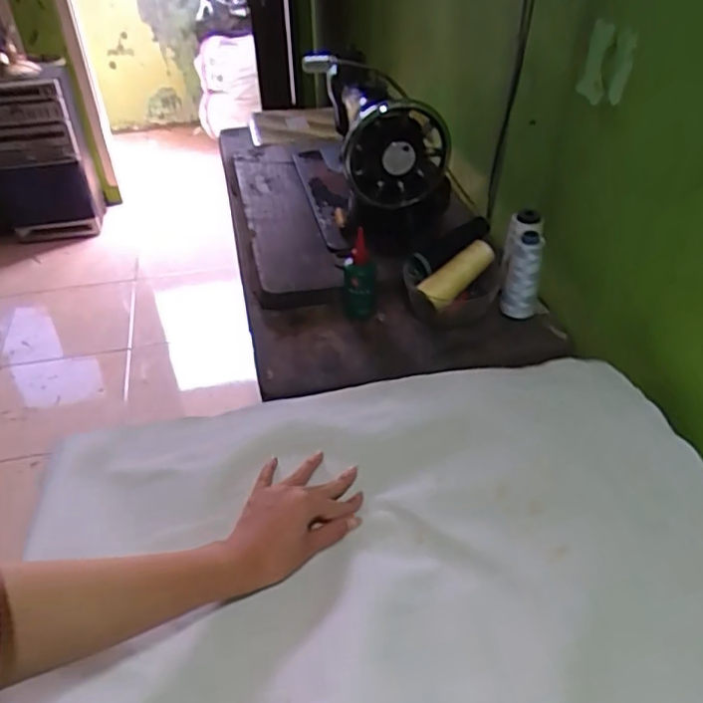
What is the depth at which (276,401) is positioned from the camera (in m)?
0.667

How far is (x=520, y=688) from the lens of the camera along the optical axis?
1.411 feet

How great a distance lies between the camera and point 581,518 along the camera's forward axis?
532mm

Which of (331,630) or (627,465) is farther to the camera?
(627,465)

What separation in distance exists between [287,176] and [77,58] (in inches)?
76.84

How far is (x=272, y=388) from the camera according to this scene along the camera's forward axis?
2.340 ft

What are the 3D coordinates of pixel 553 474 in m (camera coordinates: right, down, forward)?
(0.188, 0.115, 0.569)

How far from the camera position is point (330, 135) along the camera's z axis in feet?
3.671

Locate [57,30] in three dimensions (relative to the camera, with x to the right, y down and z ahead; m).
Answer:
(-1.113, -1.215, 2.306)

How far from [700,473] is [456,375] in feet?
0.821

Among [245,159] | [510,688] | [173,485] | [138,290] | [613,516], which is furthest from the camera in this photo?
[138,290]

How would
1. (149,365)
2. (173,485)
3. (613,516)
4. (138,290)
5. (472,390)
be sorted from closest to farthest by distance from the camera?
1. (613,516)
2. (173,485)
3. (472,390)
4. (149,365)
5. (138,290)

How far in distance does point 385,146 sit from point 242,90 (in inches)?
86.04

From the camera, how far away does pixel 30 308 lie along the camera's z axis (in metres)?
2.259

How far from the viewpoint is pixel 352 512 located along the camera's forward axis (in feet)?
1.844

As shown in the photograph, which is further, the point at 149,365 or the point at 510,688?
the point at 149,365

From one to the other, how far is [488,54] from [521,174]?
54.3 centimetres

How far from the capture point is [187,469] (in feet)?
1.966

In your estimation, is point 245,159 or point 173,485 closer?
point 173,485

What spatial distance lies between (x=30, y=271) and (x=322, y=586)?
2049 millimetres

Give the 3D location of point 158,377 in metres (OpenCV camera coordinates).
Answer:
(-0.588, 0.081, 1.860)

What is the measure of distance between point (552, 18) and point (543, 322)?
0.370 meters

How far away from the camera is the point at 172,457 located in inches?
24.12
